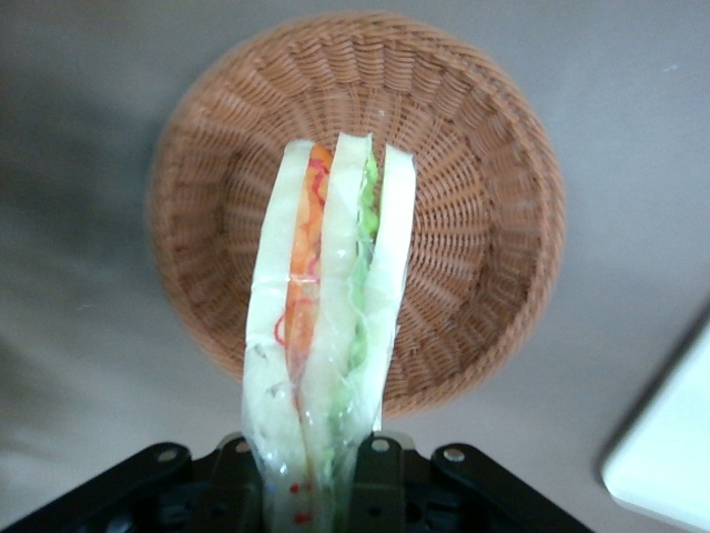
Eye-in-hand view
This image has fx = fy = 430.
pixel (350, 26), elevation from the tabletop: 2.2 inches
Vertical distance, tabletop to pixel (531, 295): 2.3 inches
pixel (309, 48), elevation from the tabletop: 1.8 inches
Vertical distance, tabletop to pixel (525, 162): 2.0 inches
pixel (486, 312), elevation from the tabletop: 1.3 inches
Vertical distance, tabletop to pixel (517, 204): 1.5 inches
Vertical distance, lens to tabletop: 13.7 inches
